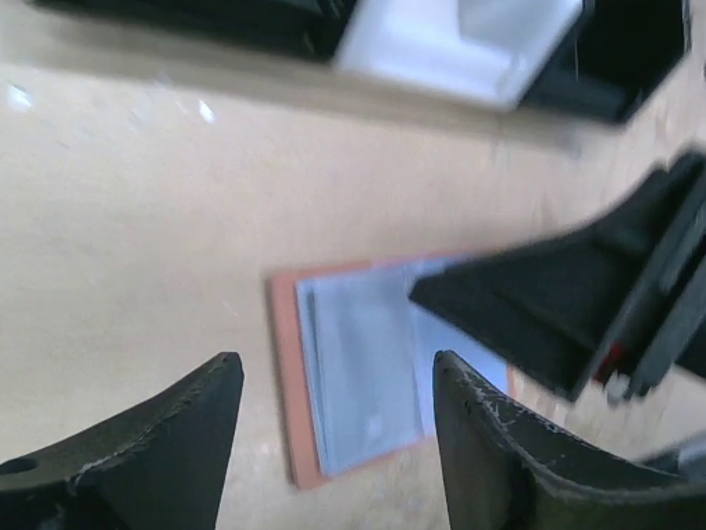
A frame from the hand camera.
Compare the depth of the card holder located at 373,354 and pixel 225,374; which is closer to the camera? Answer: pixel 225,374
